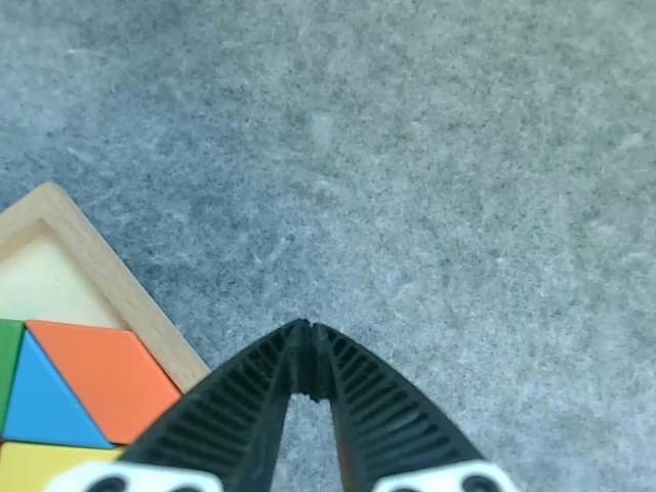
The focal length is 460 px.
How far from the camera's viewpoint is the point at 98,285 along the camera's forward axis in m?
0.16

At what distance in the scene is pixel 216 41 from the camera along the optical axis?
18.3cm

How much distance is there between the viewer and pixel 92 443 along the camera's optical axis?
146mm

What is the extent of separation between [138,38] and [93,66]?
0.066 ft

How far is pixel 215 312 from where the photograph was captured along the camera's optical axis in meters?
0.17

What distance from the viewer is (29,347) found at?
14.9cm

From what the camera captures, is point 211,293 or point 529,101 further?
point 529,101

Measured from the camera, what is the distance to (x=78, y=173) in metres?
0.17

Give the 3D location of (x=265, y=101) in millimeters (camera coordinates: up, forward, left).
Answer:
(56, 181, 29)

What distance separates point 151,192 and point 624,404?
191 millimetres

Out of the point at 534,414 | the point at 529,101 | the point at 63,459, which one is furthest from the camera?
the point at 529,101

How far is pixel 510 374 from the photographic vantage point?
16.9cm

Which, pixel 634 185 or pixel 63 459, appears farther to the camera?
pixel 634 185

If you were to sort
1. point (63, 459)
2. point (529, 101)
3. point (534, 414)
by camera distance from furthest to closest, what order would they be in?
point (529, 101) → point (534, 414) → point (63, 459)

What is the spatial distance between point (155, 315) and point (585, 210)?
16.5 cm

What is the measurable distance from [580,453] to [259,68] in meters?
0.19

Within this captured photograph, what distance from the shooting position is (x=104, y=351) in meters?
0.15

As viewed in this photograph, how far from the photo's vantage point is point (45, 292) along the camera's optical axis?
0.525 feet

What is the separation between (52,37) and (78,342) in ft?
0.39

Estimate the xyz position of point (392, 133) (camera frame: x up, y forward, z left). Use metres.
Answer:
(0.045, 0.183, -0.021)

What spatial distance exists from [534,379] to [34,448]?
0.17 meters

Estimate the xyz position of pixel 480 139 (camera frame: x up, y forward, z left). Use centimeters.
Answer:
(4.3, 18.5, -5.6)

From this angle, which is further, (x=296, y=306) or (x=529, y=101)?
(x=529, y=101)
